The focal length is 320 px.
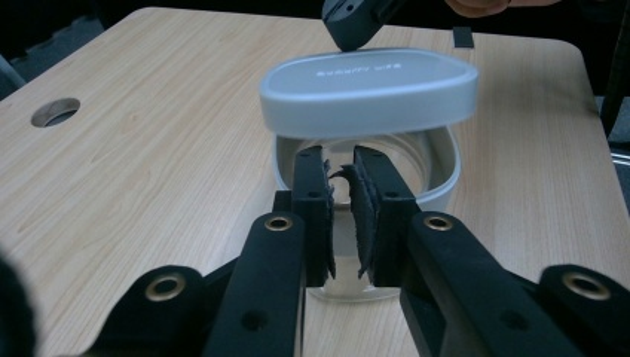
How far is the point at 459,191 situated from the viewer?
239mm

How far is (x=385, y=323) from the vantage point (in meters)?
0.185

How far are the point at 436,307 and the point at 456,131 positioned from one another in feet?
0.786

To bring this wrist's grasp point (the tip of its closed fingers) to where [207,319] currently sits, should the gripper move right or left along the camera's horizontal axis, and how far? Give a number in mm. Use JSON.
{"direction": "left", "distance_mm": 30}

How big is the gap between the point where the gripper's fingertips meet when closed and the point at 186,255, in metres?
0.158

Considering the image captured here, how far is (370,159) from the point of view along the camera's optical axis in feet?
0.349

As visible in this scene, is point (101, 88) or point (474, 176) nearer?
point (474, 176)

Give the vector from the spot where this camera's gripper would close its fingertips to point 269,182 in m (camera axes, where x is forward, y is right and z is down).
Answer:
(0.148, -0.046, 0.001)

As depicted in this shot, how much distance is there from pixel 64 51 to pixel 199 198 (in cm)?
214.1

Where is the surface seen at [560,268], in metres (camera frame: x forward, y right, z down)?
(0.061, 0.047, 0.017)

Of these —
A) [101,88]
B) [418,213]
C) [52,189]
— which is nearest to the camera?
[418,213]

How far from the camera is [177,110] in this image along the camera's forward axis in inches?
12.97

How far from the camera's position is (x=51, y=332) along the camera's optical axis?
0.196 metres

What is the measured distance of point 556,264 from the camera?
19.9 centimetres

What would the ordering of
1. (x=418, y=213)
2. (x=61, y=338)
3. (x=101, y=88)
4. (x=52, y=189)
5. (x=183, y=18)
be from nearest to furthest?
(x=418, y=213) → (x=61, y=338) → (x=52, y=189) → (x=101, y=88) → (x=183, y=18)

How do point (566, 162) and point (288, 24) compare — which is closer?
point (566, 162)

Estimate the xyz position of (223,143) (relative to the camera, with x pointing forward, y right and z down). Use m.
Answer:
(0.293, -0.083, -0.032)

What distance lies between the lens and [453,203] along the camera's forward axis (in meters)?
0.232

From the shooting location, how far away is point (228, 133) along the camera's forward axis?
0.301 metres

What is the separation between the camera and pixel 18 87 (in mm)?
1398

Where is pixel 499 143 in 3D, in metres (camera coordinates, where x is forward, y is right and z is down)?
(0.266, 0.153, -0.029)

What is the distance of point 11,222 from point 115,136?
106 mm

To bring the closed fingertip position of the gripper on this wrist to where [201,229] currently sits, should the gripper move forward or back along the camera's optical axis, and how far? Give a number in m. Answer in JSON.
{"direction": "forward", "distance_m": 0.124}

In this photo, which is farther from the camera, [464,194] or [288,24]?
[288,24]

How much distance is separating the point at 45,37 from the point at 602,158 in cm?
251.0

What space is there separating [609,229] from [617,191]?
3.8cm

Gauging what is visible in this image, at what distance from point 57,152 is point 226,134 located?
0.534 ft
